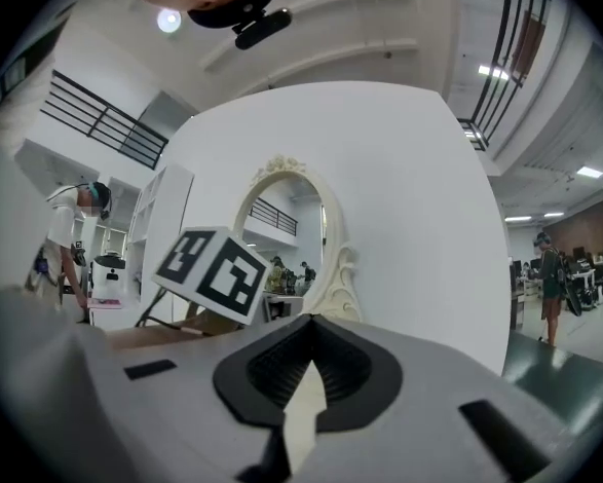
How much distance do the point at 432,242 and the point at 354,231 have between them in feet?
0.90

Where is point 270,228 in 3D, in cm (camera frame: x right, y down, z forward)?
(-13.8, -5.7, 68.6)

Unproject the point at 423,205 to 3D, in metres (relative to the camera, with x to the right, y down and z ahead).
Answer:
(0.425, -0.128, 0.440)

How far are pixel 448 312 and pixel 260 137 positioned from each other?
127.4 cm

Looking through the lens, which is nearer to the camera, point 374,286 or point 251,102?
point 374,286

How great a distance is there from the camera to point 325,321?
0.316 ft

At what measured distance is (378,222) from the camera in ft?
1.63

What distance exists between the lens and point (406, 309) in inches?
16.29

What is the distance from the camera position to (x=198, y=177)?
1.16 m

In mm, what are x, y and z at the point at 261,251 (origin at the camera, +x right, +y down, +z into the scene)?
(-180, 44, 686)

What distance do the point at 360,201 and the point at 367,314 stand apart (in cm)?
40.0

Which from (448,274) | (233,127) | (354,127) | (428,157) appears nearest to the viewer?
(448,274)

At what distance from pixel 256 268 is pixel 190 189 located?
147.8 cm

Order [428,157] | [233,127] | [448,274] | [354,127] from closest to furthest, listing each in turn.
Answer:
[448,274], [428,157], [354,127], [233,127]

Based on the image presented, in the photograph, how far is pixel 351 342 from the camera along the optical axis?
0.219 feet

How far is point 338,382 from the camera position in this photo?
0.234ft

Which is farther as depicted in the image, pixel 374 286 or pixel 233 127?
pixel 233 127

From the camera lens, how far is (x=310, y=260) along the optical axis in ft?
1.86

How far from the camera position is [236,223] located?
721mm

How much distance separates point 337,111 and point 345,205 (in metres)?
0.56

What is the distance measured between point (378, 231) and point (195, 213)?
1.21 meters

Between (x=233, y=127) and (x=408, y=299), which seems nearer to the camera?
(x=408, y=299)

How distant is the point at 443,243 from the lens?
398mm
